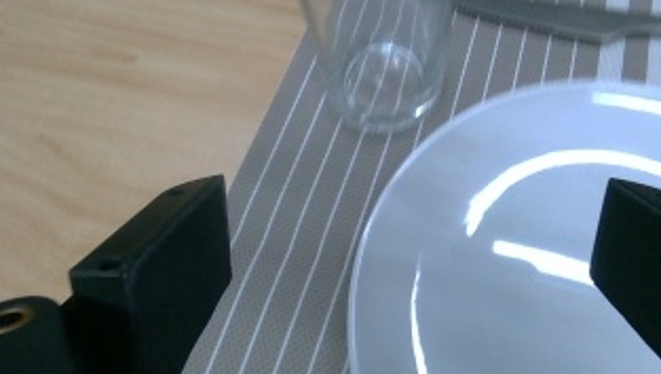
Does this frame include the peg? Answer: no
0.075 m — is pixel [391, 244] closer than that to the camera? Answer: no
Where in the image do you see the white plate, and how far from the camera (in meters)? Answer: [552, 349], 0.166 m
